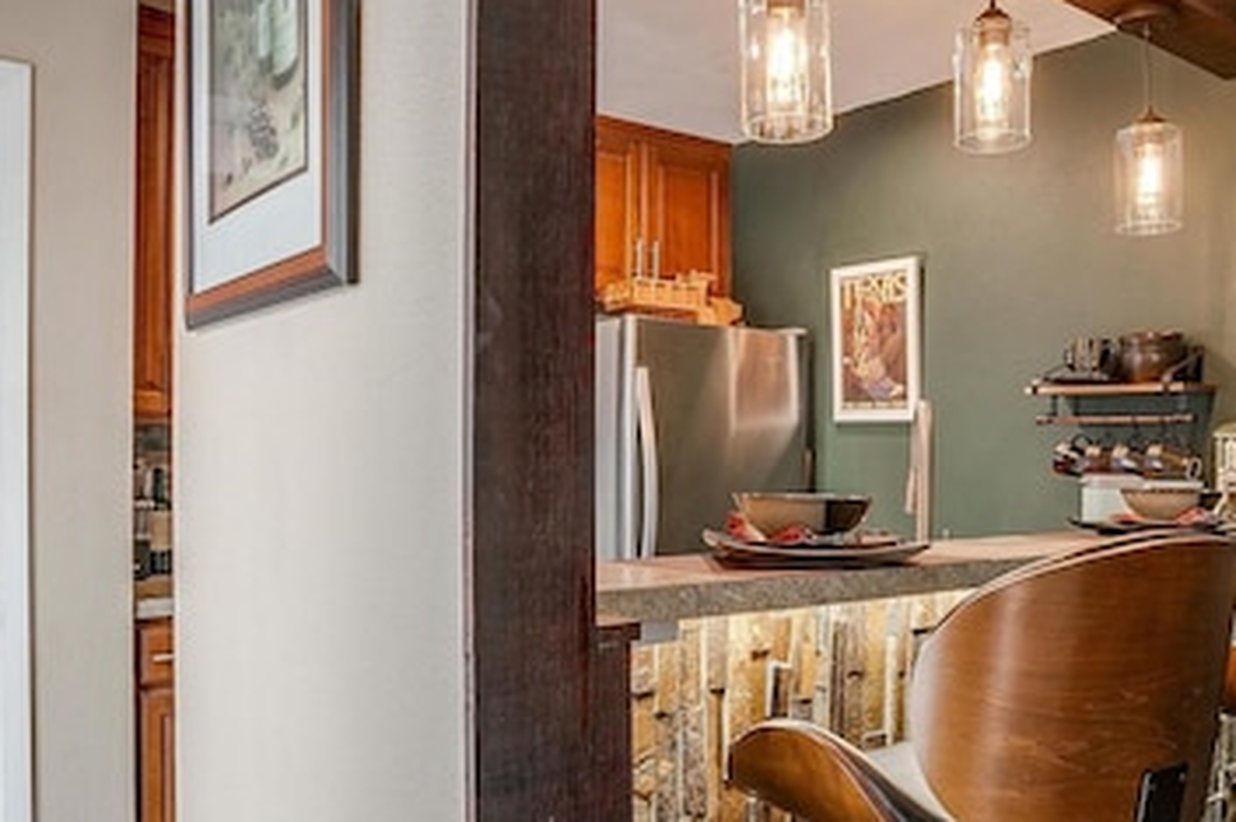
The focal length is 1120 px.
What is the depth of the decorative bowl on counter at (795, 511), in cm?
165.4
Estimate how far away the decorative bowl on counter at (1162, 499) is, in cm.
220.9
